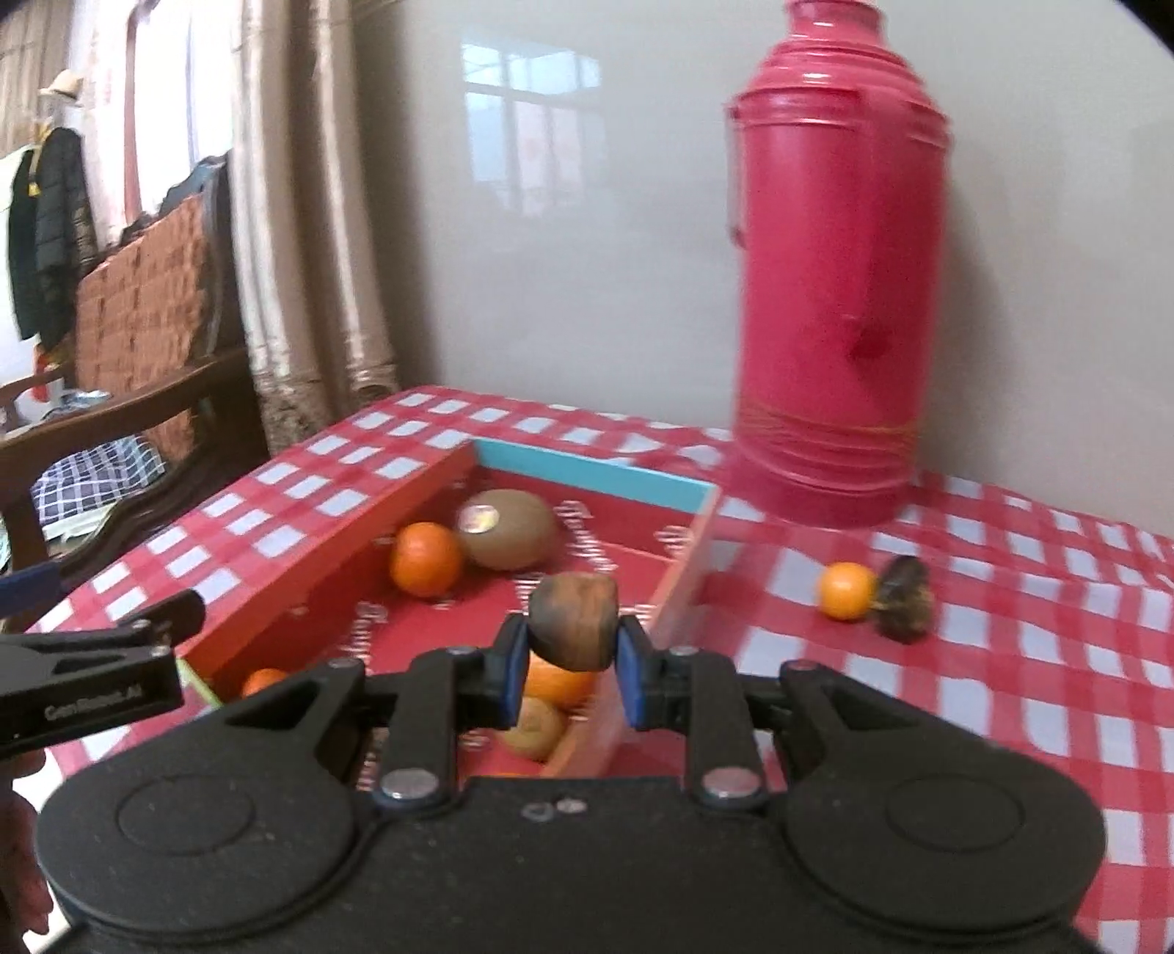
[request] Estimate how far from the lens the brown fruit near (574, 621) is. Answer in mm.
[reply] Approx. 126 mm
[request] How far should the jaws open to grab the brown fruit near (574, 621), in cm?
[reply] Approx. 2.1 cm
